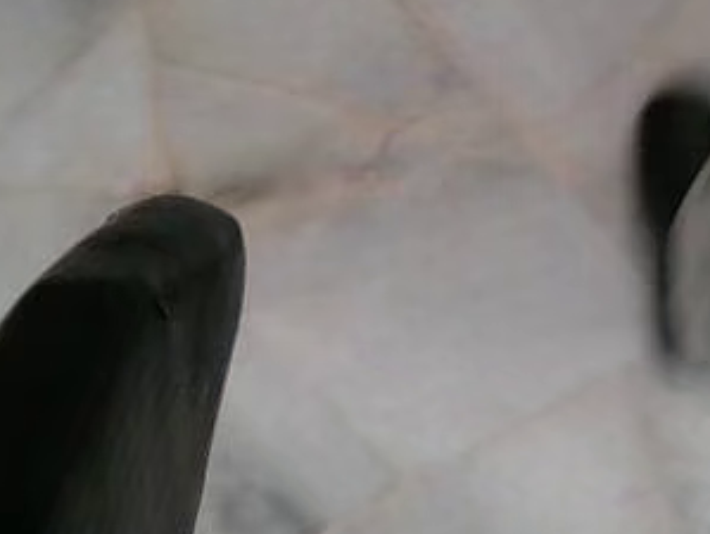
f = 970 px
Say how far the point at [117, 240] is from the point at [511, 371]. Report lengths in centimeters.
60 cm.
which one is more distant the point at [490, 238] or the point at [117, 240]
The point at [490, 238].
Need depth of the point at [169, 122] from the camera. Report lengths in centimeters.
69 cm.
